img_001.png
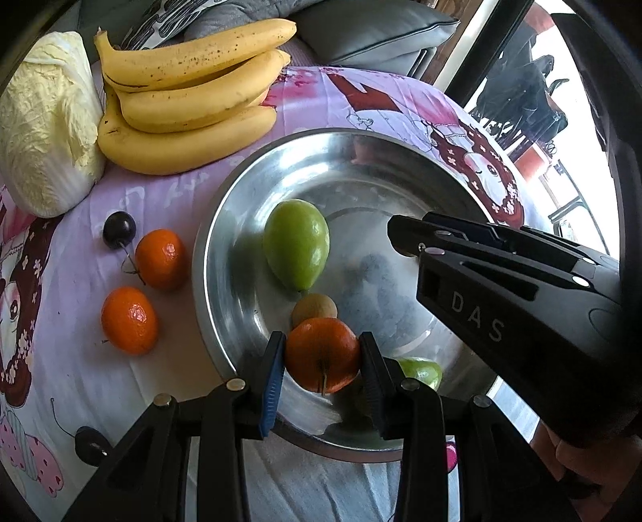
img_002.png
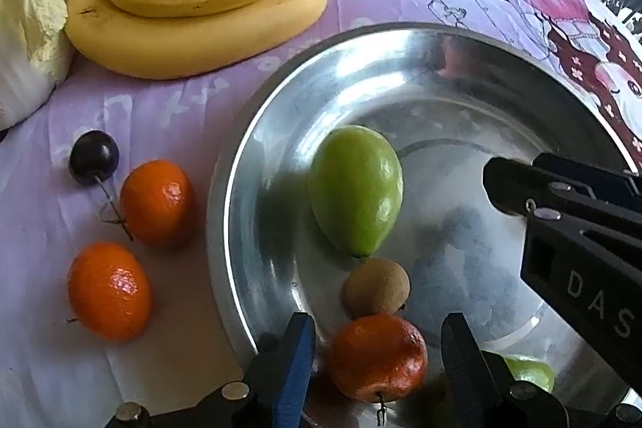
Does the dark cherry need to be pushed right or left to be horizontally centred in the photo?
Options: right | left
right
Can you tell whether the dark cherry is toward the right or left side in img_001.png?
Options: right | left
left
